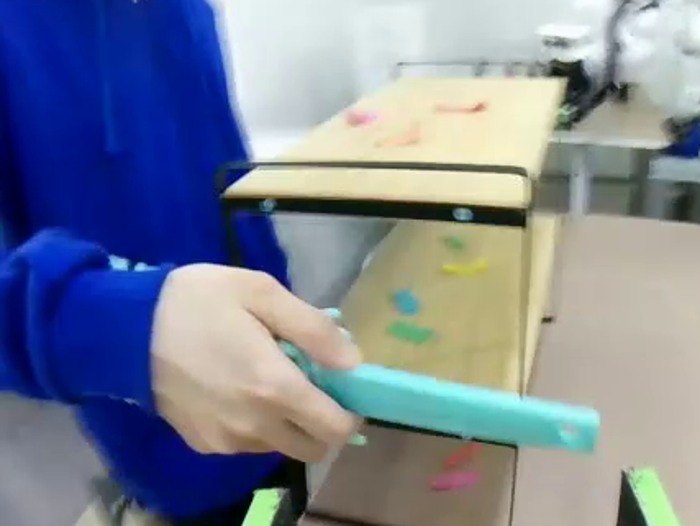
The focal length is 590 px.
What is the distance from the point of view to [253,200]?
38.8cm

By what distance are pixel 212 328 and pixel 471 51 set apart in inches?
120.56

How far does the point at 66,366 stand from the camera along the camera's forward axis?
29.2cm

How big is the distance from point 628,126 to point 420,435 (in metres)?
1.842

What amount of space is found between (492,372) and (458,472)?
0.558 ft

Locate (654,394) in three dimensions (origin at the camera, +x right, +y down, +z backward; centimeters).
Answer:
(36.6, 15.5, -63.9)

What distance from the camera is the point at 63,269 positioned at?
30.1cm

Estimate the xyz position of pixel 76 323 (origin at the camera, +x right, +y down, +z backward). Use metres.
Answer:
(-0.144, 0.029, -0.290)

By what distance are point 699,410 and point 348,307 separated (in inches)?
16.96

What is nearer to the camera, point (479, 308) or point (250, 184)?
point (250, 184)

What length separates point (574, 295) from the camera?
848 mm

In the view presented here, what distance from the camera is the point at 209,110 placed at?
62.5 cm

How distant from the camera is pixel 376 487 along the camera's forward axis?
22.84 inches

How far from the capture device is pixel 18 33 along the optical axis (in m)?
0.450

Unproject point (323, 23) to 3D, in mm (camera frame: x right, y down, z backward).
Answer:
(-127, -1019, -2403)

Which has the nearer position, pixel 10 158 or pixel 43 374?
pixel 43 374

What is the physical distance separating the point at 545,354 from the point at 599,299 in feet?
0.558

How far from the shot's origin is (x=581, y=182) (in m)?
2.117

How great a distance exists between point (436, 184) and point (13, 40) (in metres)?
0.396

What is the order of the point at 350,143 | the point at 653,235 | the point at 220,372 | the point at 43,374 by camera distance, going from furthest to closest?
the point at 653,235
the point at 350,143
the point at 43,374
the point at 220,372

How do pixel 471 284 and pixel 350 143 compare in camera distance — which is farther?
pixel 471 284

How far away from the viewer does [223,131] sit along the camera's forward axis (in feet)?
2.127

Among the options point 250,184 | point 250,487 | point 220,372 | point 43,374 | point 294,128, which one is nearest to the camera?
point 220,372
